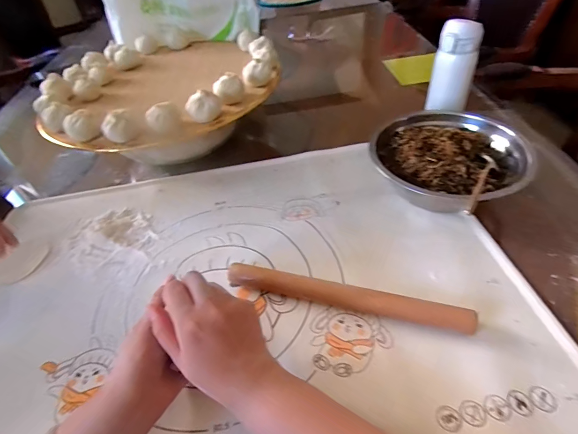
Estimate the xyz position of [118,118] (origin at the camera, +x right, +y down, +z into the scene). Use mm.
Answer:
(-222, -128, 439)

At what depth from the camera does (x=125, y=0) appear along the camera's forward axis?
644 mm

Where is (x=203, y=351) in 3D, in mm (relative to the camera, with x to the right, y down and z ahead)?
(-68, 106, 266)

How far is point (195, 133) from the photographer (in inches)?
17.64

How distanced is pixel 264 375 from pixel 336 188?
317mm

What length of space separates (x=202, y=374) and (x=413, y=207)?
1.137 feet

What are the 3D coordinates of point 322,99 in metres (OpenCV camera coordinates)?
(0.095, -0.327, 0.941)

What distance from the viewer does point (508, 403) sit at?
0.300 meters

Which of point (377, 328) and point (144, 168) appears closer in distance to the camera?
point (377, 328)

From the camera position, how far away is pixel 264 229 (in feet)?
1.589

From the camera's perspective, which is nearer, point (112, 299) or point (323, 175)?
point (112, 299)

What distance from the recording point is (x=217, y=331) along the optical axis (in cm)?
26.9

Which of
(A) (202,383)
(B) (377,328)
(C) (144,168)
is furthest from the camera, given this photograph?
(C) (144,168)

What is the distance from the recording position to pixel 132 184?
1.985 feet

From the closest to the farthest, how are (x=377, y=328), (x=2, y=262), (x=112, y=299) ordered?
(x=377, y=328) → (x=112, y=299) → (x=2, y=262)

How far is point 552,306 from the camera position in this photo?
14.28 inches

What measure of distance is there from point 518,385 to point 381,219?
23.4cm

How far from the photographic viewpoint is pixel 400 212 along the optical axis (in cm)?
47.2

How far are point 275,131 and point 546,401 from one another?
0.774 meters

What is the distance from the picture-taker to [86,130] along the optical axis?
47.4 cm

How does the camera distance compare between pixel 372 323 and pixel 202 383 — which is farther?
pixel 372 323

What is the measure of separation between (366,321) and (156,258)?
29.0cm

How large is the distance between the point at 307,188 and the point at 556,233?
337mm
